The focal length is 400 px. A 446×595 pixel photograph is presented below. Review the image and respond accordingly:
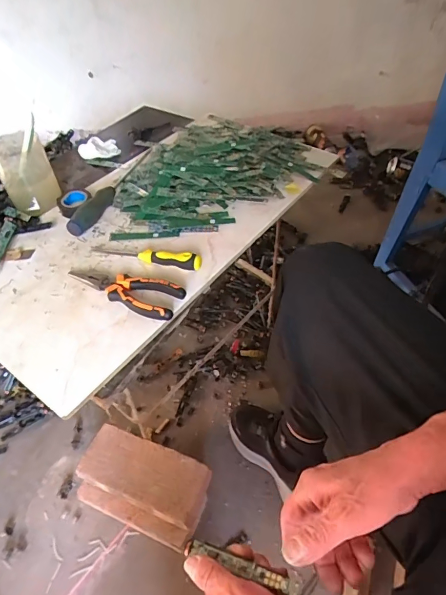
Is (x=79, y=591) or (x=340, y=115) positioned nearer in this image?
(x=79, y=591)

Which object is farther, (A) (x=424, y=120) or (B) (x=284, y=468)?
(A) (x=424, y=120)

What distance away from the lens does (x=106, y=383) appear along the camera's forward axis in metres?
0.438

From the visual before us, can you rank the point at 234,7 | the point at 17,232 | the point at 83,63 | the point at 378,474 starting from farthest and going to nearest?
1. the point at 83,63
2. the point at 234,7
3. the point at 17,232
4. the point at 378,474

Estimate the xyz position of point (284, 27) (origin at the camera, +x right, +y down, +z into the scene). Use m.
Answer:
(0.113, -0.495, 0.740)

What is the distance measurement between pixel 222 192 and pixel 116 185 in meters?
0.180

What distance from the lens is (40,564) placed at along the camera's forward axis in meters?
0.688

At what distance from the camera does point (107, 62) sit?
1.207 metres

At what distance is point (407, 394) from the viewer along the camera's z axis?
1.297ft

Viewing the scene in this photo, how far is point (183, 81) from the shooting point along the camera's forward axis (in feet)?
3.946

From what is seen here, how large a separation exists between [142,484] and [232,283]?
0.508m

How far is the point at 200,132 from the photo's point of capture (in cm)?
70.2

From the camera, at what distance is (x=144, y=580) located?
0.672 m

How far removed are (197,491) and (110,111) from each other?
1191 millimetres

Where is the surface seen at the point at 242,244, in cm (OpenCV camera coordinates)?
(2.7, -7.2, 54.9)

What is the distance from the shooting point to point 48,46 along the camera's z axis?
1192 mm

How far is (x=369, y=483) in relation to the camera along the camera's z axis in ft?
1.039

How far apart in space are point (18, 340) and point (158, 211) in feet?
0.849

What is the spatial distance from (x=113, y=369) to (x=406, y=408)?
306mm

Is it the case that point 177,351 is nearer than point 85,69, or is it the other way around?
point 177,351

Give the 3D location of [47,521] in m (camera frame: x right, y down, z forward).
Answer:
(-0.319, 0.409, 0.736)

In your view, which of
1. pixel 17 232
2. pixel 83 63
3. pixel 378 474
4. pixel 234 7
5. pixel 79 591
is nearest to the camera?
pixel 378 474

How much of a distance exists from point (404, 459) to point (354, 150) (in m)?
1.004
